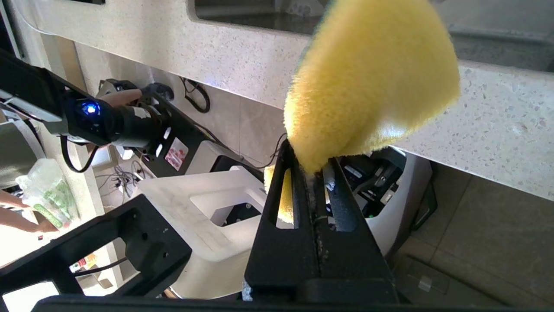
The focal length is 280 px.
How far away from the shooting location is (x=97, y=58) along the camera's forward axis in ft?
9.228

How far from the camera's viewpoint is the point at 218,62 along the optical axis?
1.462 feet

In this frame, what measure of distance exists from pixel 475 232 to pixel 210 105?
1.655 m

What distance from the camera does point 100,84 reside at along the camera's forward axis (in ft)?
7.831

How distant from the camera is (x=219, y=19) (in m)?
0.455

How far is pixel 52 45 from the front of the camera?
3.259 feet

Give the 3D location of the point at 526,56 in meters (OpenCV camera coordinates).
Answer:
(0.257, -0.105, 0.286)

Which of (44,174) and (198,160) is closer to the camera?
(198,160)

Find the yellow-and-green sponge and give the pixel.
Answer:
[372,82]

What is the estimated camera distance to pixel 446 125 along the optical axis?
275mm

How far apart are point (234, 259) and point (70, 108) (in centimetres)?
38.9

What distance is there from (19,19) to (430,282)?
6.350 ft

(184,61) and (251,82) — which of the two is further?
(184,61)

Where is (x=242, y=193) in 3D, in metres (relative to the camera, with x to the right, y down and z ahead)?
(-0.060, 0.060, 0.468)

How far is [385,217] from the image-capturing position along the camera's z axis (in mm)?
1066

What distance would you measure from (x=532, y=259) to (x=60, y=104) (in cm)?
150.4

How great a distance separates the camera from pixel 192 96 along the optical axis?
2.032 meters

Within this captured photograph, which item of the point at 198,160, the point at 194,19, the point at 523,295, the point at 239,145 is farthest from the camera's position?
the point at 239,145
